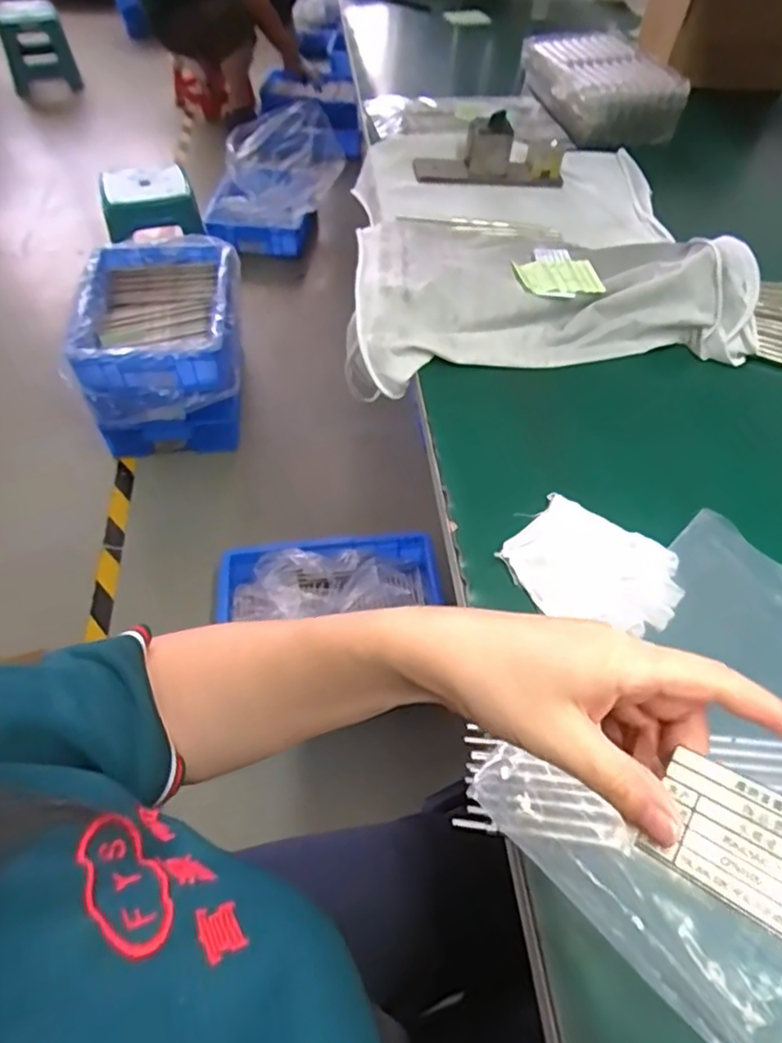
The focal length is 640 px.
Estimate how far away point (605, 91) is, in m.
0.98
